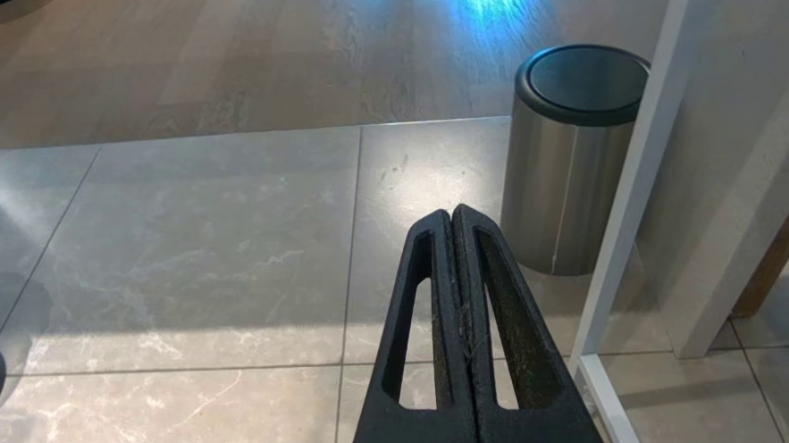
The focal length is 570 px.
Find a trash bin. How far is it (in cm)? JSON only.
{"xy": [580, 81], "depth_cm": 79.1}
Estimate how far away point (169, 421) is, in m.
0.824
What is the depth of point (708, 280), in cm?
72.5
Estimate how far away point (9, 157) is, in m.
1.253
